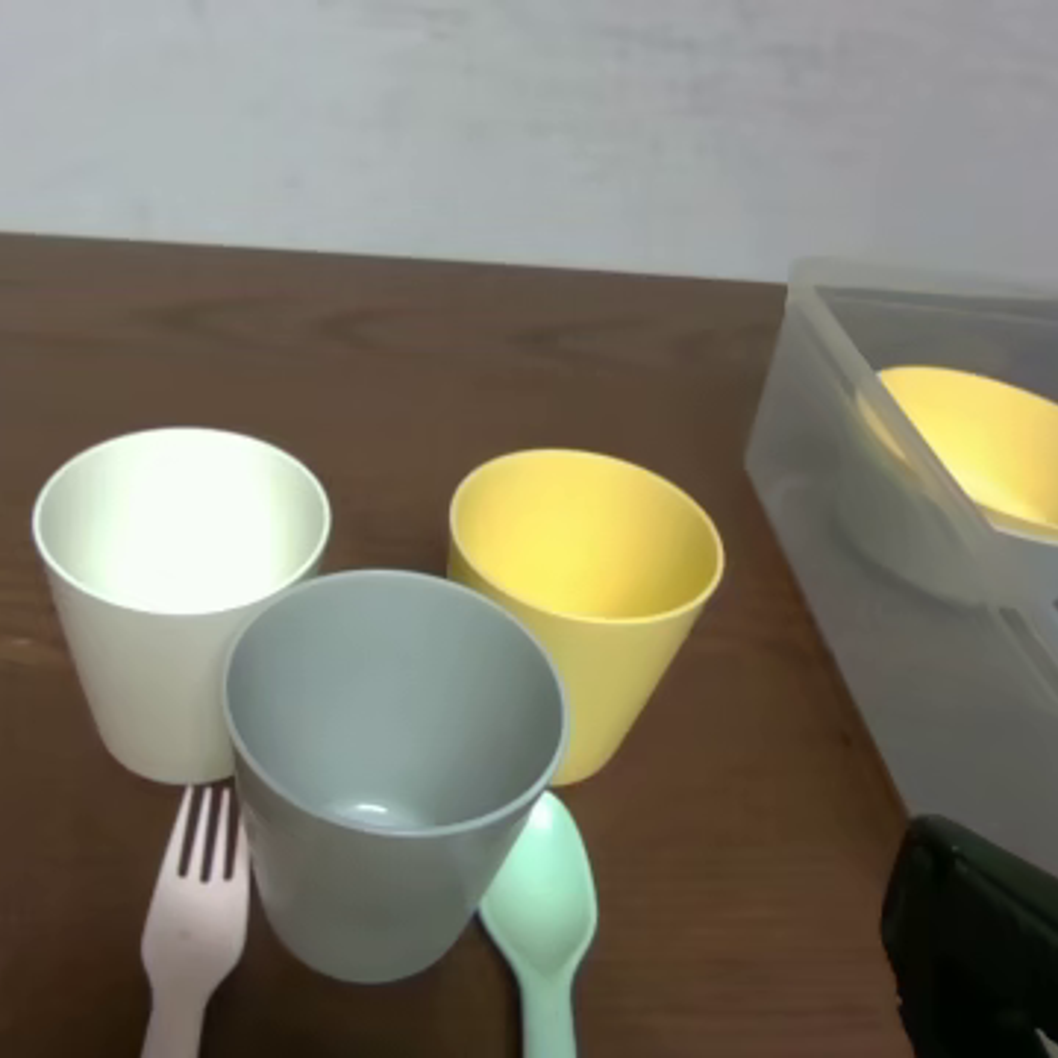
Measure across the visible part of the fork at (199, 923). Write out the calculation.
Actual size ≈ 2.5 cm
Endpoints: (151, 914), (246, 933)
Size in the image = √((246 − 151)² + (933 − 914)²) = 97 px
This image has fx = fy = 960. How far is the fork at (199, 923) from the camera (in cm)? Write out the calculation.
Distance = focal length × actual size / size in the image = 960 × 2.5 / 97 = 24.7 cm
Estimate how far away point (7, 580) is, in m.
0.341
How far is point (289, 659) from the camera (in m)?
0.237
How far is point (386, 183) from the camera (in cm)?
57.1
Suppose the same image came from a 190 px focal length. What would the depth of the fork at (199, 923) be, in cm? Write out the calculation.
Distance = focal length × actual size / size in the image = 190 × 2.5 / 97 = 4.9 cm
